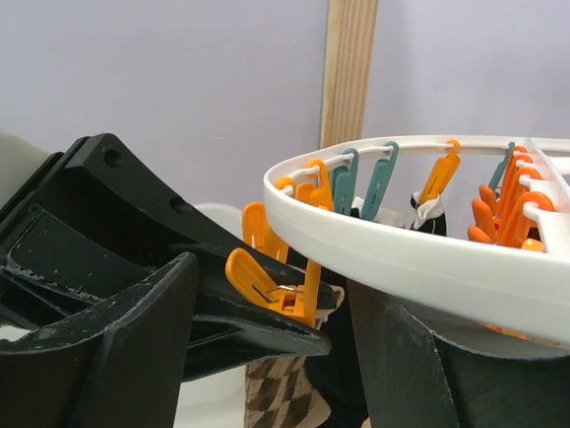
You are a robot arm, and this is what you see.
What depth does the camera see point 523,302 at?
about 3.5 in

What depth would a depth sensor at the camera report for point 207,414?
about 21.2 in

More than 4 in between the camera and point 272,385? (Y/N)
Y

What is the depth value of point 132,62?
about 23.8 in

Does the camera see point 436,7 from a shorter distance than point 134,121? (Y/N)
Y

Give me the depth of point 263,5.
about 25.4 in

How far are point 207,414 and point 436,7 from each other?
about 25.7 in

